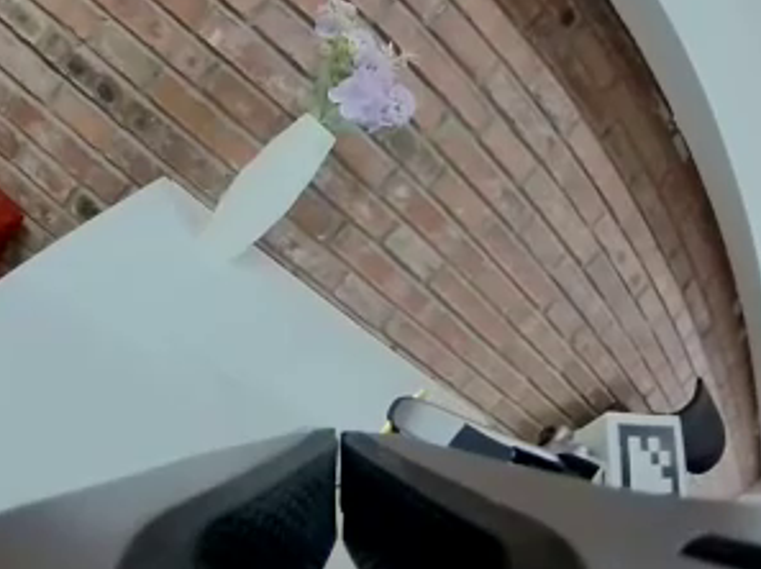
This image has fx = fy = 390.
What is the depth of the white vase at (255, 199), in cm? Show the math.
Real size: about 21.2 cm
Endpoints: (212, 252), (319, 124)
Size in the image = sqrt((319 - 212)^2 + (252 - 124)^2) = 167 px
Depth = focal length * real size / size in the image = 390 * 21.2 / 167 = 49.5 cm
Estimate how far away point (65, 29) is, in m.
0.482
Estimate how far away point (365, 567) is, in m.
0.093
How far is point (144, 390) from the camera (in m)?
0.263
